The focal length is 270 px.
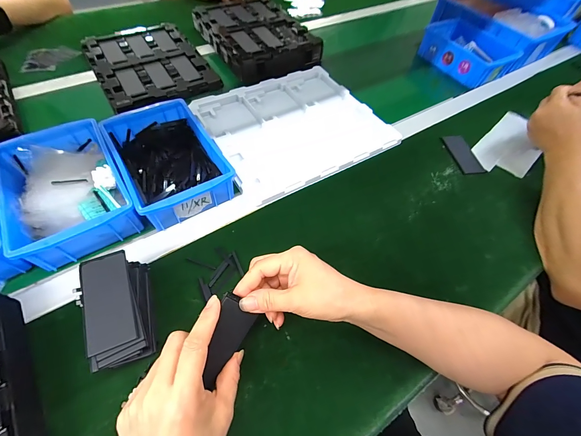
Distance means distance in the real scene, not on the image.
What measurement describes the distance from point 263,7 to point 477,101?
1.970 feet

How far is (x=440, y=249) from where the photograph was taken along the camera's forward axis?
0.410 meters

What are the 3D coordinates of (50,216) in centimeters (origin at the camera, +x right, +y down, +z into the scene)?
(-31.7, -0.2, 35.9)

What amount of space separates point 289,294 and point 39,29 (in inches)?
35.79

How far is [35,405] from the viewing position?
26.7cm

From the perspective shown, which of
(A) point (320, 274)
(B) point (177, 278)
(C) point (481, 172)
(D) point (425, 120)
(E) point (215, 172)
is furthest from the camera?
(D) point (425, 120)

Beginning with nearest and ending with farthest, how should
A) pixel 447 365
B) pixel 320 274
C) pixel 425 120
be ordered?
pixel 320 274 < pixel 447 365 < pixel 425 120

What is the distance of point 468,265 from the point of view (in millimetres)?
390

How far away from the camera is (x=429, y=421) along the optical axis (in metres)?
0.884

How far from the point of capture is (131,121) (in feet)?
1.440

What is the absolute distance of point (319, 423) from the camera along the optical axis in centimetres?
27.9

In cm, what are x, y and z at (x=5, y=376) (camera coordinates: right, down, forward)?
(-26.4, 14.7, 25.2)

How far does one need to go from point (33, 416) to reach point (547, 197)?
726 mm

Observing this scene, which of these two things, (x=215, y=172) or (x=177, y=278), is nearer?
(x=177, y=278)

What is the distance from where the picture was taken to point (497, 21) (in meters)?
0.713

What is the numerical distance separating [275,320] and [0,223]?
13.12 inches

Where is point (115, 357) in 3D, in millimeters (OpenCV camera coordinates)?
(-166, 133, 259)

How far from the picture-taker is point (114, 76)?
1.840 ft

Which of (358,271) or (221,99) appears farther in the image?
(221,99)

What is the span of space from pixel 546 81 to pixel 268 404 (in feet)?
3.417

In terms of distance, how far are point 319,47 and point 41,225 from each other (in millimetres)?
653

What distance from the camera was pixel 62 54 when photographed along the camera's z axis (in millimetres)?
607

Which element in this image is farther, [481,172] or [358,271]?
[481,172]
